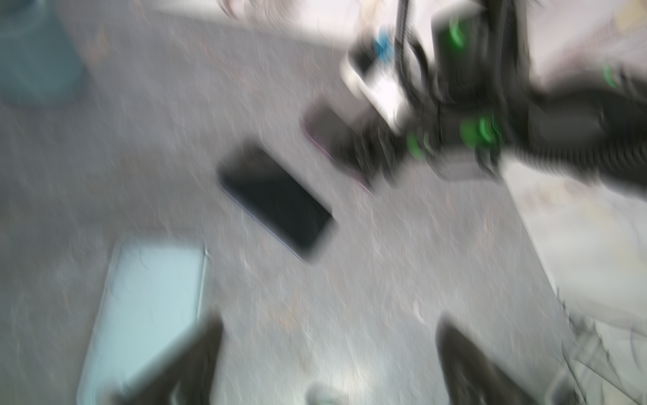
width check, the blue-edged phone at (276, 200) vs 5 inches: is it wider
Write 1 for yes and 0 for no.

0

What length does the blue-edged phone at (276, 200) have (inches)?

5.8 inches.

